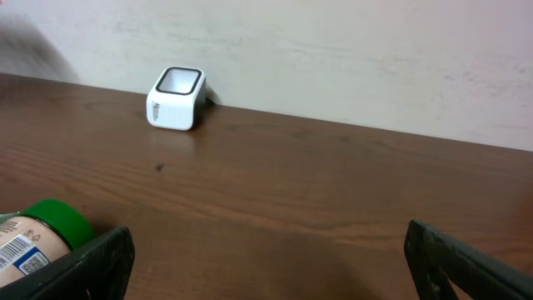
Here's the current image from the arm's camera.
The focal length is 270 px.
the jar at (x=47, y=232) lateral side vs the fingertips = left
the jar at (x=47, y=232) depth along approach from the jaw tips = 9 centimetres
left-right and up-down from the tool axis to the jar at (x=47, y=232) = left: 17 centimetres, down: 8 centimetres
